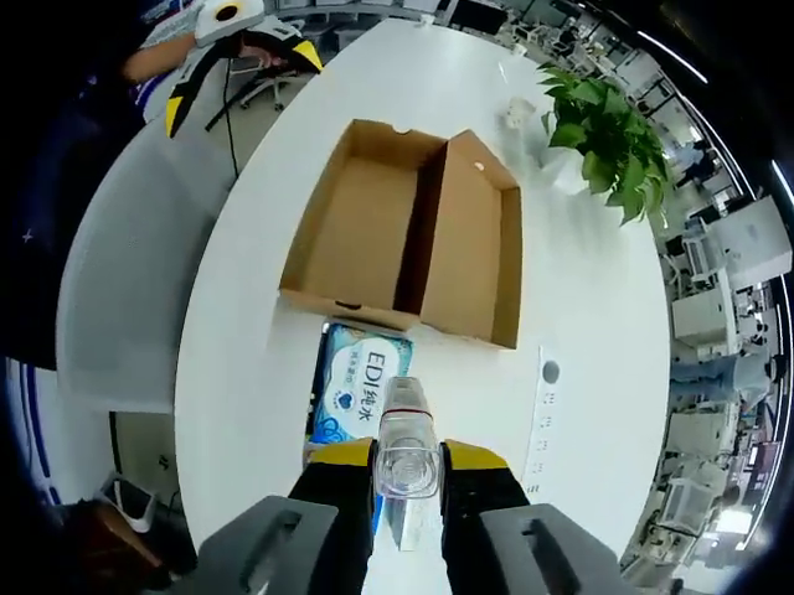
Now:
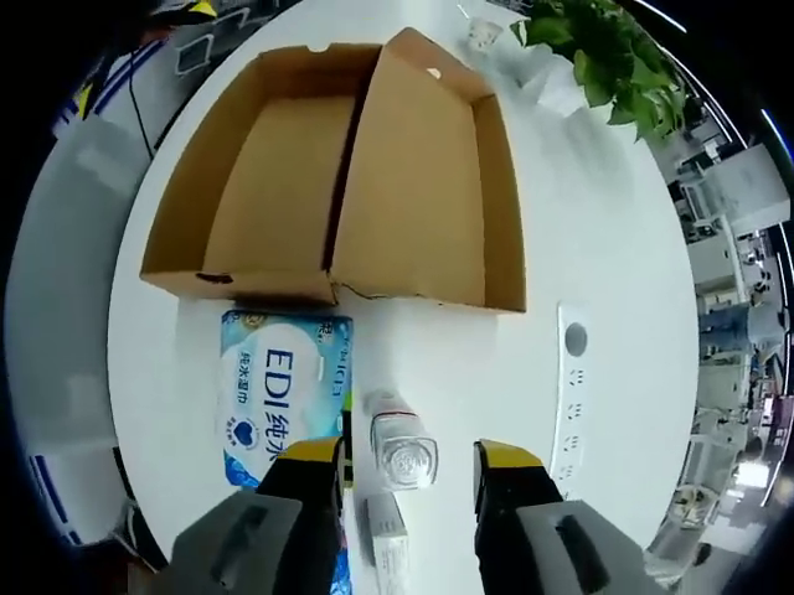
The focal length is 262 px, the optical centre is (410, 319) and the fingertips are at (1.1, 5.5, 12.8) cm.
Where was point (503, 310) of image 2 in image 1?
[502, 346]
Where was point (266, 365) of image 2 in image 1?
[368, 361]
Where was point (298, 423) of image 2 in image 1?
[382, 396]
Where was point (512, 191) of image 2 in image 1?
[519, 264]
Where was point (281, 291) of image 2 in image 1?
[381, 320]
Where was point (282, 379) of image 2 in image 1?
[377, 370]
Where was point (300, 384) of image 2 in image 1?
[386, 375]
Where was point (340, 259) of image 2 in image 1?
[426, 308]
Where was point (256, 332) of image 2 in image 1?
[362, 341]
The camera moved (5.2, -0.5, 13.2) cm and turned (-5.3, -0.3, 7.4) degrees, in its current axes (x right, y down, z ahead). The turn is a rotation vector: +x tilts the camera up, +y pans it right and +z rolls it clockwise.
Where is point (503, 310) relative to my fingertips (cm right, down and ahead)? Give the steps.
Same point in image 1: (502, 346)
Lens distortion: small
With the camera's turn undone = (502, 346) rotated by (5.3, 0.3, -7.4) degrees = (504, 310)
Parallax in x = 504 - 503 = 1 px, too small to triangulate
Estimated depth ≈ 21.9 cm
Right of the camera ≈ 8.2 cm
Down from the camera ≈ -0.8 cm
From the fingertips = (right, down, depth) - fingertips = (8.2, -0.8, 21.9) - (1.1, 5.5, 12.8) = (7.1, -6.3, 9.1) cm
Between the fingers? no
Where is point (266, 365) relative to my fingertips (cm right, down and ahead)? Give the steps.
Same point in image 1: (368, 361)
Lens distortion: too large to triangulate
Estimated depth ≈ 14.6 cm
Right of the camera ≈ -9.1 cm
Down from the camera ≈ 2.9 cm
From the fingertips = (right, down, depth) - fingertips = (-9.1, 2.9, 14.6) - (1.1, 5.5, 12.8) = (-10.2, -2.6, 1.8) cm
Between the fingers? no
